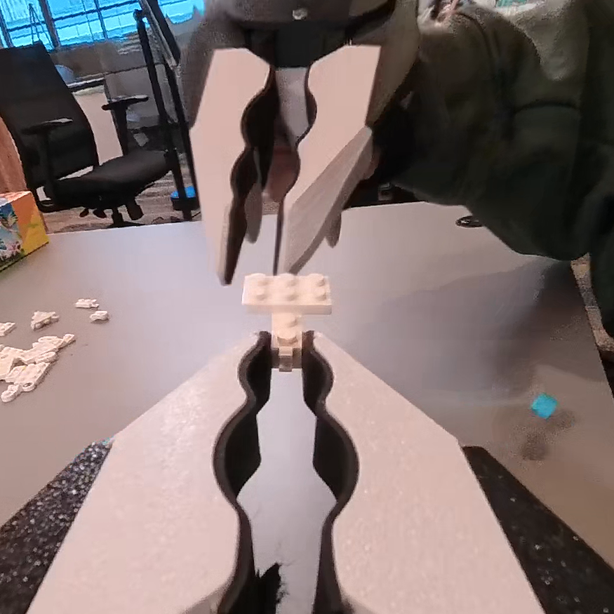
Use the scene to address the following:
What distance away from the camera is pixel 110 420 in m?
0.308

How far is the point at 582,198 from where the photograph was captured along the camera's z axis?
1.073 ft

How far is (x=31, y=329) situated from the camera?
446mm

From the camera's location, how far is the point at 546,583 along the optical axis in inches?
2.72

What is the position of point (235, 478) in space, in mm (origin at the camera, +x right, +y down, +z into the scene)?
(-14, 33, 101)

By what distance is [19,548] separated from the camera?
2.76 inches

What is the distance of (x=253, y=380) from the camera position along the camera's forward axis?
118mm

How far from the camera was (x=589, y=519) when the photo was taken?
0.201 m

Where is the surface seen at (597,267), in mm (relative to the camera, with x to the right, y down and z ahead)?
(166, -18, 341)

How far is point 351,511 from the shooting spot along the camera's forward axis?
0.079 m

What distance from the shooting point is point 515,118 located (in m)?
0.313
